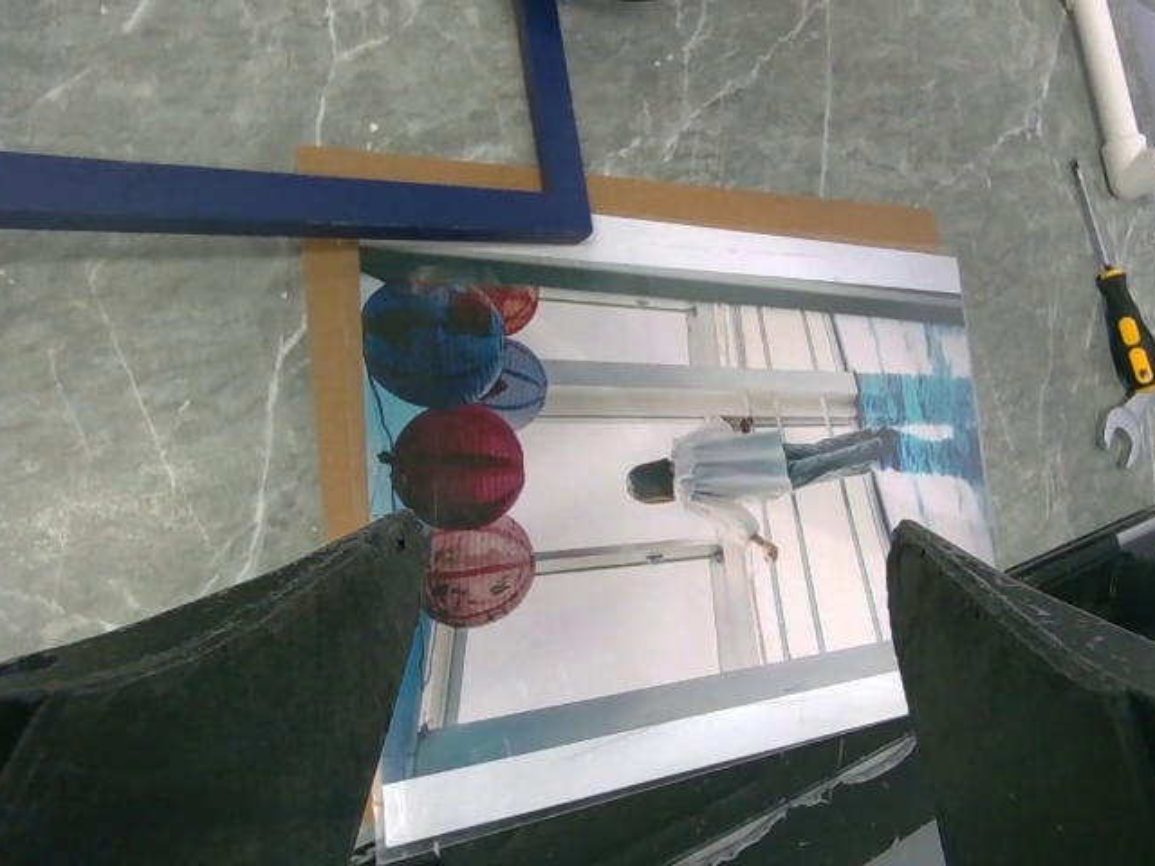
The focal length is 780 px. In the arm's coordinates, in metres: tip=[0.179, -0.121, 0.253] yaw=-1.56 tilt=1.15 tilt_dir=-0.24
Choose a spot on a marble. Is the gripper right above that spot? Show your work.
Marble: at (123, 459)
Spot straight below the gripper: (415, 560)
Gap right in the picture: about -0.117 m
Gap up in the picture: about 0.037 m
Picture right, in the arm's axes = (cos(yaw), sin(yaw)) = (cos(-1.56), sin(-1.56)) = (0.011, -1.000)
Picture up, in the arm's axes = (-sin(yaw), cos(yaw)) = (1.000, 0.011)
Move = gap right * picture right + gap up * picture up = -0.117 * (0.011, -1.000) + 0.037 * (1.000, 0.011) = (0.036, 0.117) m
Goal = tip + move = (0.179, -0.121) + (0.036, 0.117) = (0.215, -0.004) m
Distance to move = sqrt(0.036^2 + 0.117^2) = 0.122 m
Lined up (within 0.02 m)? 0.122 >= 0.02, so no
